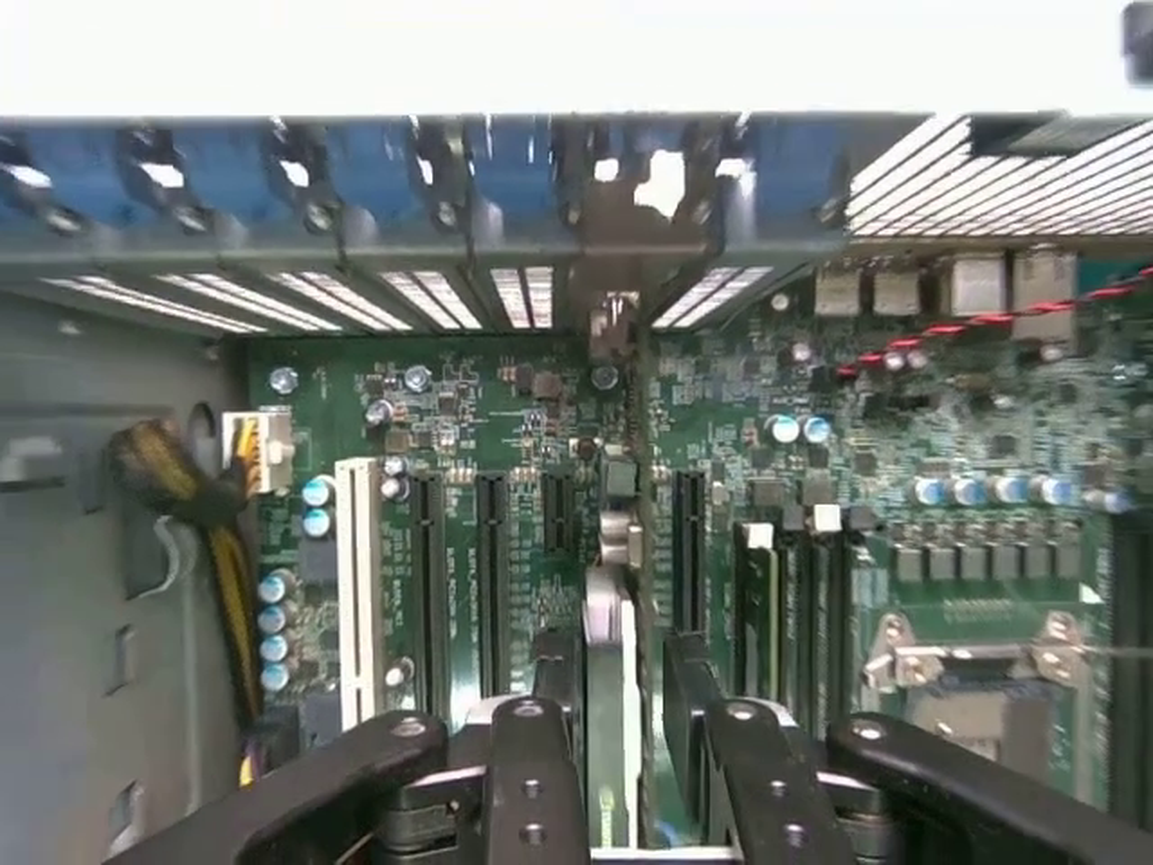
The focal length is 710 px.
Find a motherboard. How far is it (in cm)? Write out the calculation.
Location: (878, 491)
Opposite edges: (262, 599), (1111, 527)
Size in pixels = sqrt((1111 - 262)^2 + (599 - 527)^2) = 852 px
Physical size: about 27.2 cm
Distance from the camera = focal length * physical size / size in pixels = 710 * 27.2 / 852 = 22.7 cm
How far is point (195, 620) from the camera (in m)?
0.20
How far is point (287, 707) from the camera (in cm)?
22.1
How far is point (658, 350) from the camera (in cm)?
22.4
